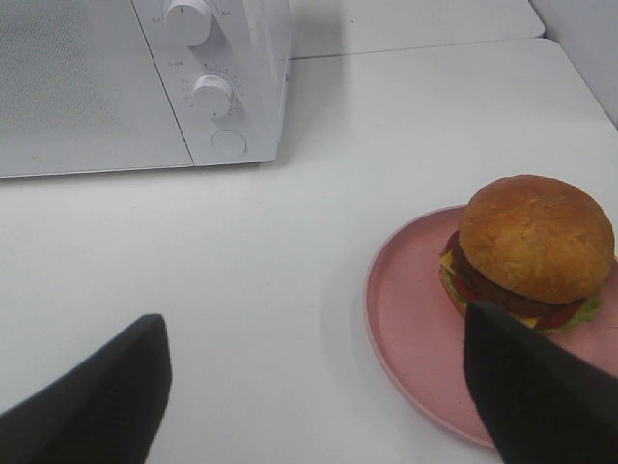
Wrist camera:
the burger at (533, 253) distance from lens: 33.0 cm
